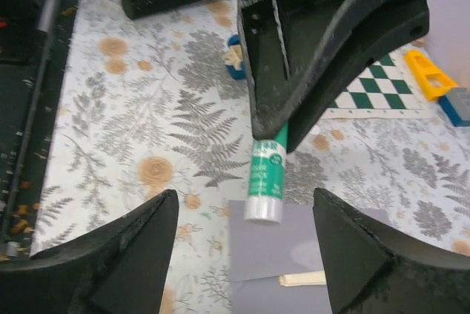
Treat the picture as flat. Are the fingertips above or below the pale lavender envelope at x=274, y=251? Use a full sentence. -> The fingertips appear above the pale lavender envelope at x=274, y=251 in the picture.
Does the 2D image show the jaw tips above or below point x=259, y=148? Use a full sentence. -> In the 2D image, the jaw tips are below point x=259, y=148.
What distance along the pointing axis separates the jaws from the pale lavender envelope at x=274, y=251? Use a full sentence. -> Projected onto the approach axis, the distance from the fingertips to the pale lavender envelope at x=274, y=251 comes to 2.7 inches.
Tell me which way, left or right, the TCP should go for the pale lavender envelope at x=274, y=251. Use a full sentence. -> Relative to the gripper, the pale lavender envelope at x=274, y=251 is on the right.
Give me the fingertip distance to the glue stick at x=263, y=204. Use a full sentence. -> The Euclidean distance from the gripper fingertips to the glue stick at x=263, y=204 is 0.6 inches.
